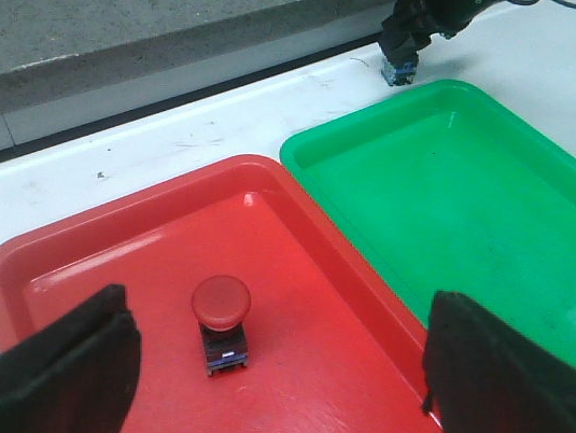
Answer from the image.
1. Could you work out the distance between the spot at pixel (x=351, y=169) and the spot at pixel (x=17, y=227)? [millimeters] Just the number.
310
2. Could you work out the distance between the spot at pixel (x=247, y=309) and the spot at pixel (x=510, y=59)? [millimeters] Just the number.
548
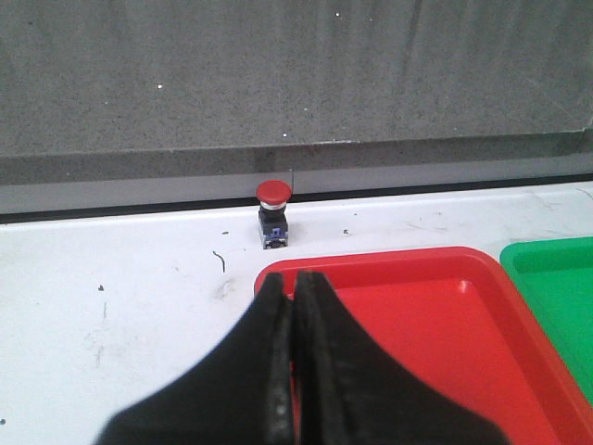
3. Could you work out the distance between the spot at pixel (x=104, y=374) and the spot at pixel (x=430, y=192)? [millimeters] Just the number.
445
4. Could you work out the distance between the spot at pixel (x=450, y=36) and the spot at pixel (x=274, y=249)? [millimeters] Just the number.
539
